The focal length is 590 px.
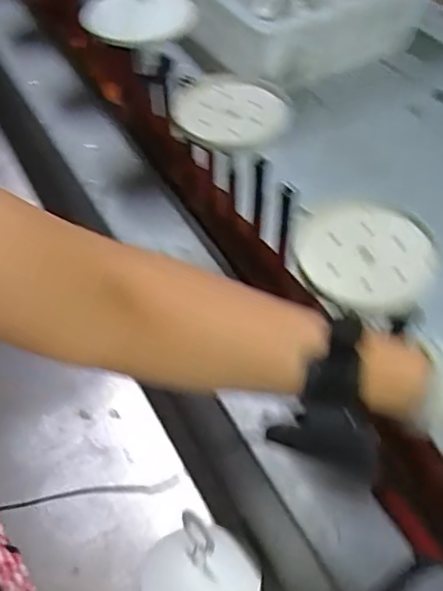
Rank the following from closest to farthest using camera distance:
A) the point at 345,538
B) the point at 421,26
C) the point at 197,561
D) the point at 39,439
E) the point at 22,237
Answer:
the point at 22,237 < the point at 345,538 < the point at 197,561 < the point at 39,439 < the point at 421,26

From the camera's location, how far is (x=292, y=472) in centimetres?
54.8

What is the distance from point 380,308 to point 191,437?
0.38 m

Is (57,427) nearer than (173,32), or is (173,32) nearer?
(173,32)

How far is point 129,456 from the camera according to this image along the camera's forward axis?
2.426 feet

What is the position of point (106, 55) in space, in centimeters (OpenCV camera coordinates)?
(-17.5, -36.5, 88.1)

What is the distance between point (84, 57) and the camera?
0.91m

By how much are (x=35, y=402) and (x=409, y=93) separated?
696mm

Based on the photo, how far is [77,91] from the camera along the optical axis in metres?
0.88

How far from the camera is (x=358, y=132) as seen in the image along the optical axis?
88.1 centimetres

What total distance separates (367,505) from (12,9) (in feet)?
3.14

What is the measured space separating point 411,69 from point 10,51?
64.3 cm

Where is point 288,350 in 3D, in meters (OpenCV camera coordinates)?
(0.039, 0.032, 0.341)

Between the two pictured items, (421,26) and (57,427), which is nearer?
(57,427)

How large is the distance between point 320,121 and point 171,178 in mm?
288

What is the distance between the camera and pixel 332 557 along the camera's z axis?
19.47 inches

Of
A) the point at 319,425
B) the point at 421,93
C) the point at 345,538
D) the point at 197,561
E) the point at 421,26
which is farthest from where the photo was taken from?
the point at 421,26

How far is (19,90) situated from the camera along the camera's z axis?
2.989 feet

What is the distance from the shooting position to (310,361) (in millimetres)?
342

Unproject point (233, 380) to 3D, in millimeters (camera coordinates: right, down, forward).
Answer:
(7, 50, 347)

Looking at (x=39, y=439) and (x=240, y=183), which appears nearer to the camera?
(x=240, y=183)

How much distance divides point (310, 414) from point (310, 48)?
622 mm

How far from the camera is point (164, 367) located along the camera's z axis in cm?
34.1
